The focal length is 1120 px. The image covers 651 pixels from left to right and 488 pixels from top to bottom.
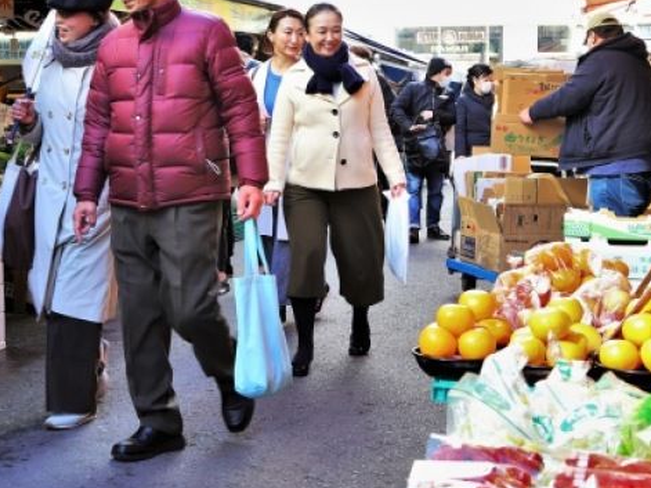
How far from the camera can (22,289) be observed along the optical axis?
8.10 meters

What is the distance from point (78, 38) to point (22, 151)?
588 mm

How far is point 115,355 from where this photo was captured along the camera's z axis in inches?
272

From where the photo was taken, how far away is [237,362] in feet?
15.4

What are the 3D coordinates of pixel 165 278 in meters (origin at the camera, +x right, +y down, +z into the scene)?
(-0.68, 0.15, 4.75)

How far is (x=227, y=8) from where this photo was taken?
10722mm

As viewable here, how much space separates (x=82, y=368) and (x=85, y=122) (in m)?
1.15

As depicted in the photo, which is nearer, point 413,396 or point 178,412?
point 178,412

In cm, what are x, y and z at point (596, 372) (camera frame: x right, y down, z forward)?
(85, 40, 353)

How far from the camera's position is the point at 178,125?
462 centimetres

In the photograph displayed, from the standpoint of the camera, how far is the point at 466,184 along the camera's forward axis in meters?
8.59

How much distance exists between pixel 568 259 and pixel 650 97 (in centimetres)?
210

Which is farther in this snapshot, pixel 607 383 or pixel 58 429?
pixel 58 429

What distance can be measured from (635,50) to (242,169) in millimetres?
2894

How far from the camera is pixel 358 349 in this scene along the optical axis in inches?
268

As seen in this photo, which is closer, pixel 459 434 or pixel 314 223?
pixel 459 434

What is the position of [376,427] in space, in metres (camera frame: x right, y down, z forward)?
(0.24, 0.86, 5.27)

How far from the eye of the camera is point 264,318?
4.65 meters

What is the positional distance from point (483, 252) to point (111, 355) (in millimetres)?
2492

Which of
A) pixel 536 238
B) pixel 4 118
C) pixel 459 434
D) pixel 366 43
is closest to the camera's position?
pixel 459 434

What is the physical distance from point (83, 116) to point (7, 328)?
3.03 meters

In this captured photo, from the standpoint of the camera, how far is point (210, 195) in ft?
15.4

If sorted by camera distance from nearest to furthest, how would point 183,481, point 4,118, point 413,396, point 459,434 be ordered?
1. point 459,434
2. point 183,481
3. point 413,396
4. point 4,118
